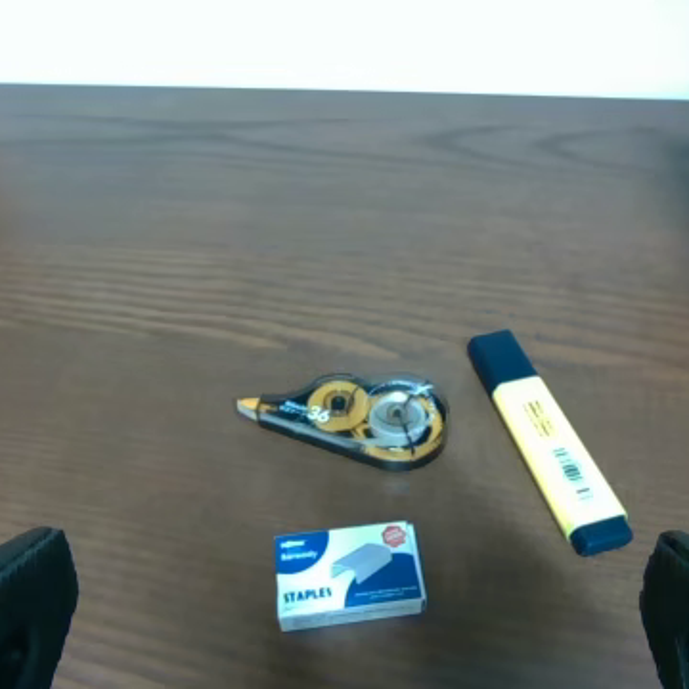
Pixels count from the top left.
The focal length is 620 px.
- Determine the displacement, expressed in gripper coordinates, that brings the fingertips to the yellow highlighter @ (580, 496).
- right by 8.9 cm, down by 8.8 cm and forward by 12.2 cm
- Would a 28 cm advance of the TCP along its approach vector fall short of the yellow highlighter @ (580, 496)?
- no
